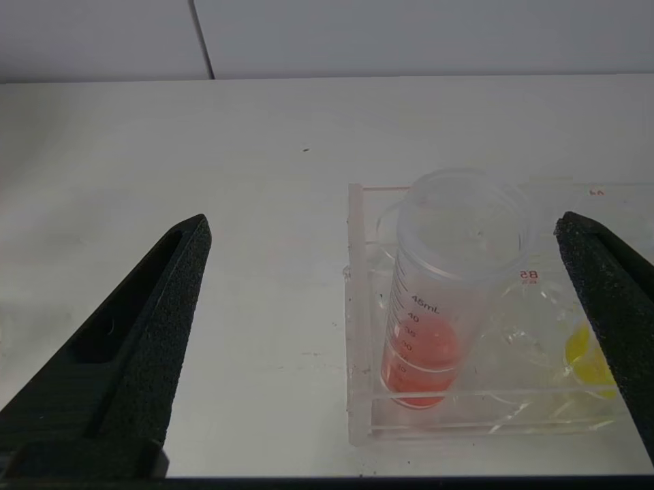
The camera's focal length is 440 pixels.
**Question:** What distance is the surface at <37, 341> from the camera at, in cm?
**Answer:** 22.6 cm.

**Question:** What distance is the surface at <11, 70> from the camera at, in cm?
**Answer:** 33.8 cm.

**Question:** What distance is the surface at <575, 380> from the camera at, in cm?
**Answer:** 19.8 cm.

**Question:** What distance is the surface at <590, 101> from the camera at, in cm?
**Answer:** 31.2 cm.

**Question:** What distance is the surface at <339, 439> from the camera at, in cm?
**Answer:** 19.2 cm.

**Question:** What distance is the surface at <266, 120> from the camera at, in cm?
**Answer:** 31.2 cm.

